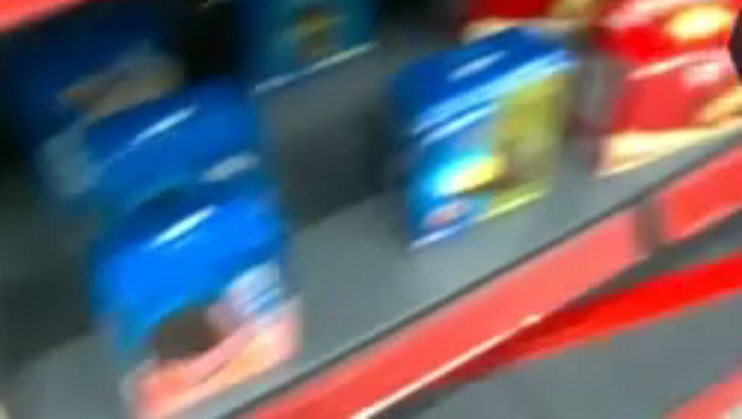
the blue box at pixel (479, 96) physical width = 10.8 centimetres
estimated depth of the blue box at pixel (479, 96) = 56.8 centimetres
